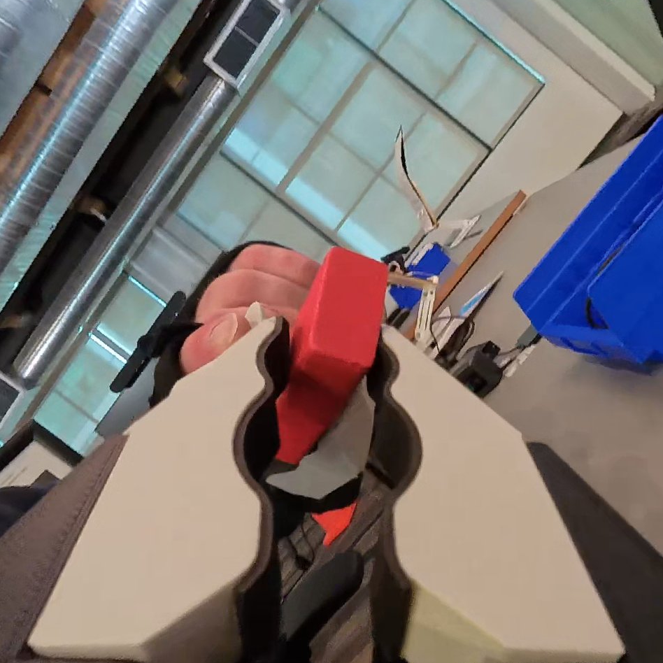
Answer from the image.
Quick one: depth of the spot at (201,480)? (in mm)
83 mm
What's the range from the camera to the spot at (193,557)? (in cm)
7 cm
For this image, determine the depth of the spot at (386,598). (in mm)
71 mm
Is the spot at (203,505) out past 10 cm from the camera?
No
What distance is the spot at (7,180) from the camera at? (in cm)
330 cm
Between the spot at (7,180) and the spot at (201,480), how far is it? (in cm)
381 cm
